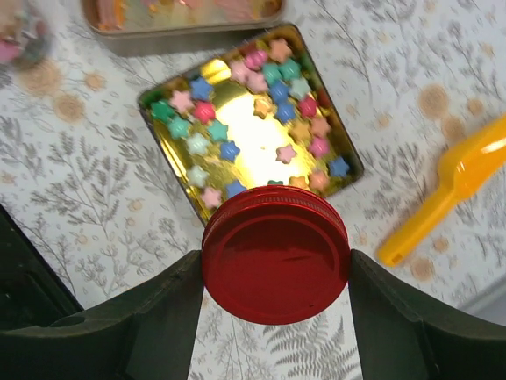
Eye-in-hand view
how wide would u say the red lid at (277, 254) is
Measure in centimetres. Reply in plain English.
The red lid at (277, 254) is approximately 6.0 cm in width.

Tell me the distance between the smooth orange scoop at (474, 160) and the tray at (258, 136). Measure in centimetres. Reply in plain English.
A string stretched from the smooth orange scoop at (474, 160) to the tray at (258, 136) would measure 24.3 cm.

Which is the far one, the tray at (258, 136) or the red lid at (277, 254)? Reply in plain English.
Between the red lid at (277, 254) and the tray at (258, 136), the one that lies farther from the camera is the tray.

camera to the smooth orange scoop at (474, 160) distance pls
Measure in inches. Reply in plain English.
The smooth orange scoop at (474, 160) is at a depth of 15.0 in.

